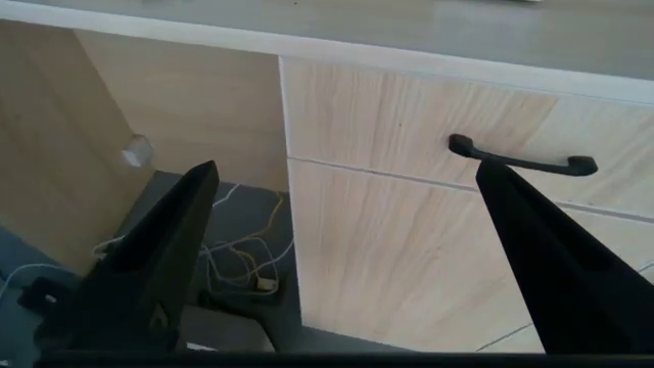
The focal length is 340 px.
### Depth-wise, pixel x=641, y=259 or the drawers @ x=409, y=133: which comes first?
The drawers @ x=409, y=133.

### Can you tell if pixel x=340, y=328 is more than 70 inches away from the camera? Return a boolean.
False

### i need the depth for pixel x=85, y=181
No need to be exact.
40 inches, roughly.

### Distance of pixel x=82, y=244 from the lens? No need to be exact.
Depth: 42 inches.

